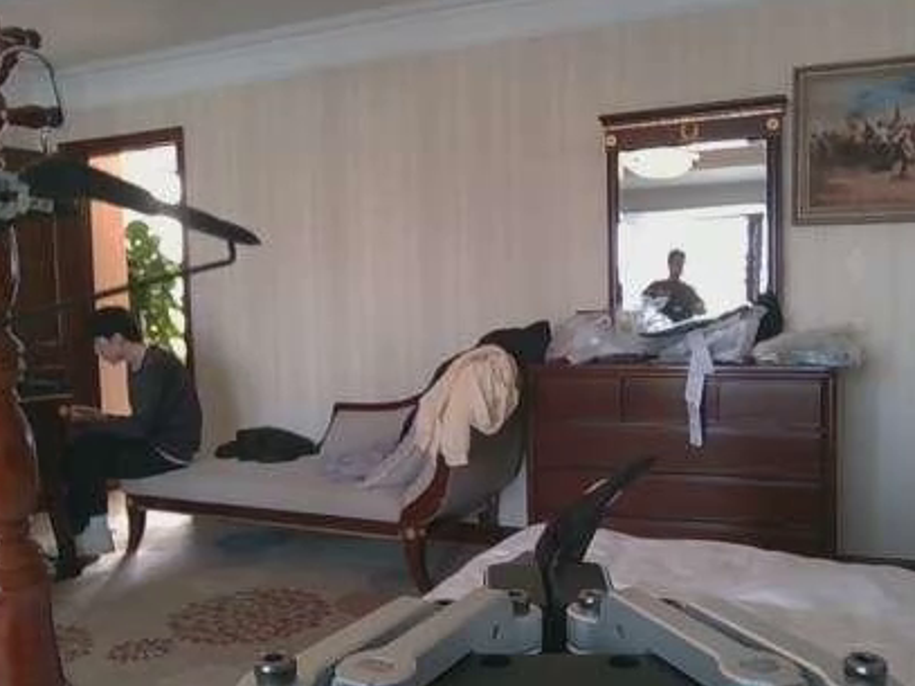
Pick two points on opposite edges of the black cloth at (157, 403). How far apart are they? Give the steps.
Real size ≈ 41.3 cm
Edge pixels: (145, 441), (174, 356)
Apparent size = √((174 - 145)² + (441 - 356)²) = 90 px
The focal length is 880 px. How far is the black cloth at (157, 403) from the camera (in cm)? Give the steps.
Depth = focal length · real size / apparent size = 880 · 41.3 / 90 = 403.8 cm
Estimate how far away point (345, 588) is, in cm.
357.1
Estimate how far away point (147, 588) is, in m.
3.594
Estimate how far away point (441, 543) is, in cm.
409.2
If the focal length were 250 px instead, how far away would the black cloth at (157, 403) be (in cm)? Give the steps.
Depth = focal length · real size / apparent size = 250 · 41.3 / 90 = 114.7 cm
